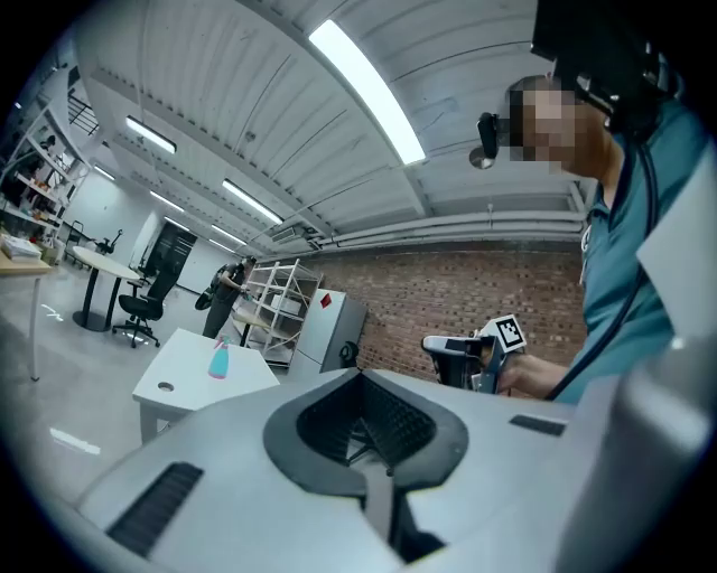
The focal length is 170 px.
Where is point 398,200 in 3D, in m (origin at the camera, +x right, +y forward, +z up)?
(0.550, 2.094, 1.191)

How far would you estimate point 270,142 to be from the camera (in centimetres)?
158.7

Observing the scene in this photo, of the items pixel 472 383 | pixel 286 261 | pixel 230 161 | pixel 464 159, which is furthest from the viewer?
pixel 286 261

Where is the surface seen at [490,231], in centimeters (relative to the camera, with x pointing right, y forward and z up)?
(147.1, 154.3, 64.5)

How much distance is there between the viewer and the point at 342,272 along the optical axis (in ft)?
9.988

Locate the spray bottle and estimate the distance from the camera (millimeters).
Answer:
(217, 359), 576 millimeters

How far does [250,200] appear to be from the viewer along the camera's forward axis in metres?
2.291

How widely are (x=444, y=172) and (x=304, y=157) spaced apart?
1.670m

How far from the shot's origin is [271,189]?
7.499 feet

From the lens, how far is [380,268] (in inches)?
99.84

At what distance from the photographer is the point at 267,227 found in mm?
3997

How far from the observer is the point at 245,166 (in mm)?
1913

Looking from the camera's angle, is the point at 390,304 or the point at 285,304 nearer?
the point at 390,304

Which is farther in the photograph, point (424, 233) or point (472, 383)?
point (424, 233)

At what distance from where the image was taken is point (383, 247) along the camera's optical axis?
8.699 feet

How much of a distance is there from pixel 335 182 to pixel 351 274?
4.779ft

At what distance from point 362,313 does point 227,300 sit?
1937 millimetres

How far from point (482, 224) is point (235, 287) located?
315.2 centimetres
